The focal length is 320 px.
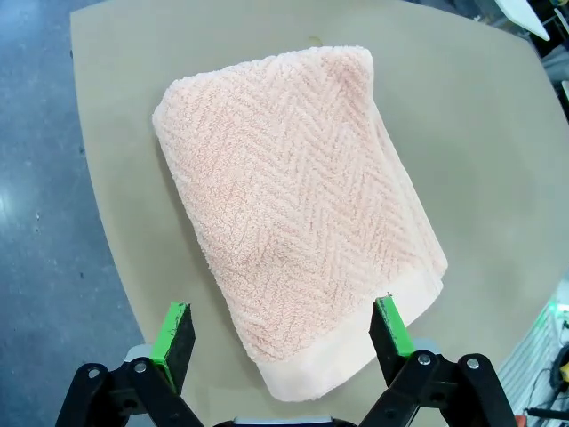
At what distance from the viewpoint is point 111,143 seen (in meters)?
0.24

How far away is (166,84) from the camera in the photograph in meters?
0.26

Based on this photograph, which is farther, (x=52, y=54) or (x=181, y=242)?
(x=52, y=54)

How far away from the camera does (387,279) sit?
9.21 inches

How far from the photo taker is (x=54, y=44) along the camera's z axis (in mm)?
990

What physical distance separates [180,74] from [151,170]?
3.84 inches

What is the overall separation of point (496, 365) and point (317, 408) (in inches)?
11.97

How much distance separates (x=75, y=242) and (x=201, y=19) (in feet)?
3.18

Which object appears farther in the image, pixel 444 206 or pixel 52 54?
pixel 52 54

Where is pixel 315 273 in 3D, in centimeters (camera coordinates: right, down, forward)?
(2.1, 3.6, 21.1)

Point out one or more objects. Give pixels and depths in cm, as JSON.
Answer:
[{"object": "towel", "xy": [293, 205], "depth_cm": 21.8}]

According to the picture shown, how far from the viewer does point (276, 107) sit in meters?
0.22

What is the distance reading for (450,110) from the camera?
1.340ft

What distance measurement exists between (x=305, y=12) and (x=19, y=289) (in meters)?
1.20

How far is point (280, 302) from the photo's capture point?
0.21m

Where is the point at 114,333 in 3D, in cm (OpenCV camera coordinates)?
(-58.5, 39.6, 96.4)

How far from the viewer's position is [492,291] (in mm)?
381

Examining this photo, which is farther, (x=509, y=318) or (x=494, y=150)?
(x=494, y=150)
